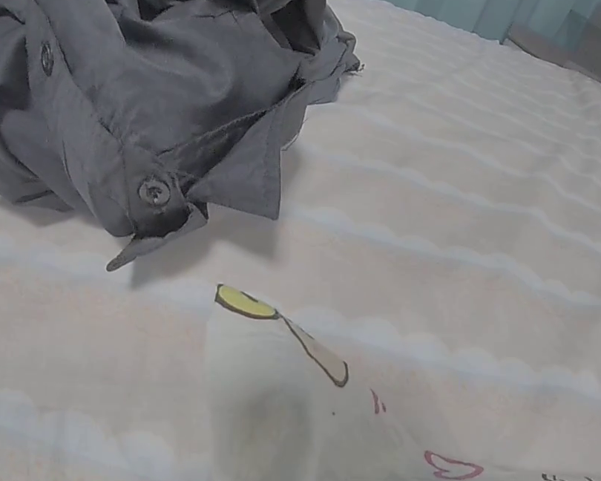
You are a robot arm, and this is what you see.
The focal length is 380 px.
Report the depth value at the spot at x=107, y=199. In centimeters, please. Roughly 15.2 centimeters.
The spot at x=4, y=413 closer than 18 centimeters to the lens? Yes.
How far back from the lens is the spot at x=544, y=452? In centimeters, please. Roughly 15.2 centimeters.
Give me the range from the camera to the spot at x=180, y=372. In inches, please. Roughly 5.7 inches.
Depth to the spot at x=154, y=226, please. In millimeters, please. Roughly 163 millimeters.
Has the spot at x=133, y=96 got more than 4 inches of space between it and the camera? Yes.
